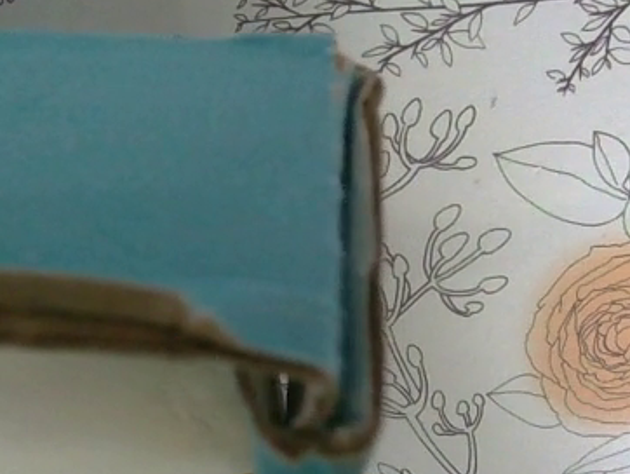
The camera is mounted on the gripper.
| range to the surface at <509, 410> | 5 inches |
| farther from camera (the surface at <408, 33> vs the surface at <498, 471>) | the surface at <498, 471> |
| the surface at <482, 138> depth (from camera) | 5 inches |
| the surface at <498, 471> distance from the surface at <608, 257> | 2 inches |
| point-to-point distance the surface at <488, 405>–the surface at <482, 138> | 2 inches |
| distance between the surface at <509, 410> and the surface at <408, 33> | 3 inches |
| lens-to-surface at <488, 405> distance | 5 inches |
| camera-to-surface at <608, 257> distance | 5 inches |
